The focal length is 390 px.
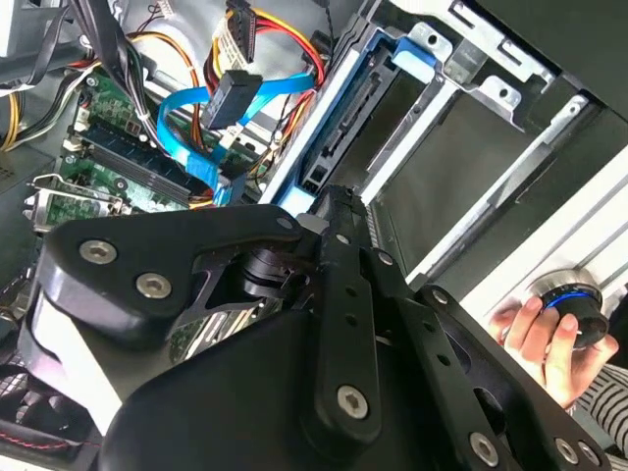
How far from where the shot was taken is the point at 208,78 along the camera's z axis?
0.15 metres

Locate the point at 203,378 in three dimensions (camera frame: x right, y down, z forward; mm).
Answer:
(-17, 23, 62)

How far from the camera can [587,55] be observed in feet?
0.43

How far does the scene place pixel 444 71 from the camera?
0.501 feet

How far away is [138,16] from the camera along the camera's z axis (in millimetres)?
269

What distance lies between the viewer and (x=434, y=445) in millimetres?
68

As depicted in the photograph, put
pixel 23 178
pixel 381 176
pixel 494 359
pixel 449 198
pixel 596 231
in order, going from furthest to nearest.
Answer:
1. pixel 596 231
2. pixel 23 178
3. pixel 449 198
4. pixel 381 176
5. pixel 494 359

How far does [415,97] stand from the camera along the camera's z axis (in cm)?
15.9

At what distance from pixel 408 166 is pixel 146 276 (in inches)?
10.85

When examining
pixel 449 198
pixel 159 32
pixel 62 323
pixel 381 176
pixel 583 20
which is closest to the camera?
pixel 62 323

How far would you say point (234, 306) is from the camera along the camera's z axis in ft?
0.35

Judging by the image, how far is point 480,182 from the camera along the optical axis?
20.5 cm

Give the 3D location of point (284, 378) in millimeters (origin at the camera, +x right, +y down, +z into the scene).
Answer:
(-5, 26, 69)

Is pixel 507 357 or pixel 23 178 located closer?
pixel 507 357

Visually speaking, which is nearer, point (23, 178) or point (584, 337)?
point (23, 178)

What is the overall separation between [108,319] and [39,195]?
1.029ft

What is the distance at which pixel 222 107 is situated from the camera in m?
0.14

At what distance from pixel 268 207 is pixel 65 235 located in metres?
0.06

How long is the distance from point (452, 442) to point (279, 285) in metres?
0.06

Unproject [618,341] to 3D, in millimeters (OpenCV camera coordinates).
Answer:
(519, 183, 652)

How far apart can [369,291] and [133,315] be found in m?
0.05

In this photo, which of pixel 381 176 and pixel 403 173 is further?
pixel 403 173

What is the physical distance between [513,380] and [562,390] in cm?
35.0
